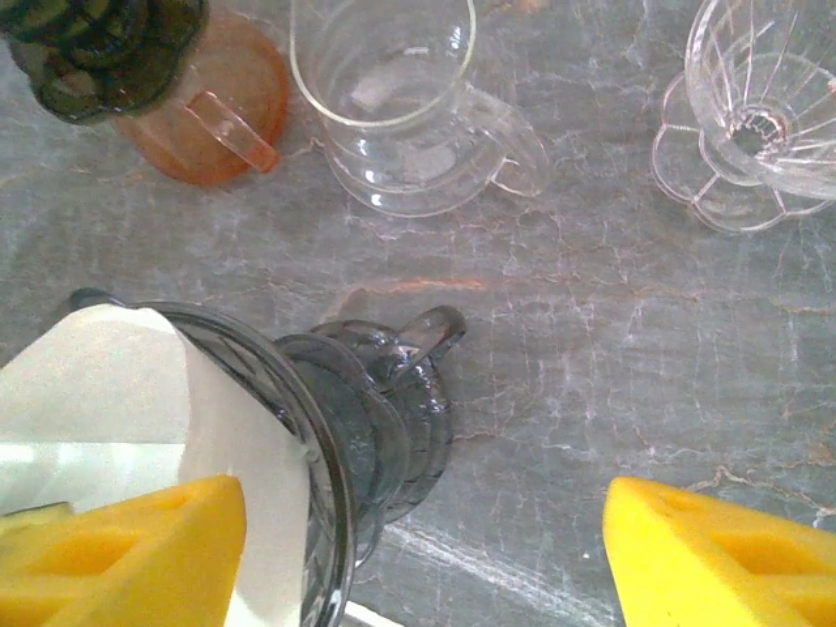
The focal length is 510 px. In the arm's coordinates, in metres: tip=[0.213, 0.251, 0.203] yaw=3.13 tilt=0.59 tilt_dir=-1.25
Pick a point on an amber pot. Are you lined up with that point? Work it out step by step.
Amber pot: at (214, 110)
Going straight down, the gripper lands at: (496, 407)
Error right in the image ~ -0.128 m
Error up in the image ~ 0.145 m
Image right, in the arm's axes = (cos(yaw), sin(yaw)) = (cos(3.13), sin(3.13)) = (-1.000, 0.012)
Image up, in the arm's axes = (-sin(yaw), cos(yaw)) = (-0.012, -1.000)
Move = error right * image right + error up * image up = -0.128 * (-1.000, 0.012) + 0.145 * (-0.012, -1.000) = (0.126, -0.147) m
New position = tip + move = (0.213, 0.251) + (0.126, -0.147) = (0.339, 0.104) m
Length of the move = sqrt(0.126**2 + (-0.147)**2) = 0.194 m
Lined up (within 0.02 m)? 0.194 >= 0.02, so no
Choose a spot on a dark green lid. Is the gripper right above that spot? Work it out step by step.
Dark green lid: at (93, 47)
Going straight down, the gripper lands at: (496, 407)
Error right in the image ~ -0.167 m
Error up in the image ~ 0.162 m
Image right, in the arm's axes = (cos(yaw), sin(yaw)) = (cos(3.13), sin(3.13)) = (-1.000, 0.012)
Image up, in the arm's axes = (-sin(yaw), cos(yaw)) = (-0.012, -1.000)
Move = error right * image right + error up * image up = -0.167 * (-1.000, 0.012) + 0.162 * (-0.012, -1.000) = (0.165, -0.164) m
New position = tip + move = (0.213, 0.251) + (0.165, -0.164) = (0.378, 0.087) m
Length of the move = sqrt(0.165**2 + (-0.164)**2) = 0.233 m
Lined up (within 0.02 m)? 0.233 >= 0.02, so no
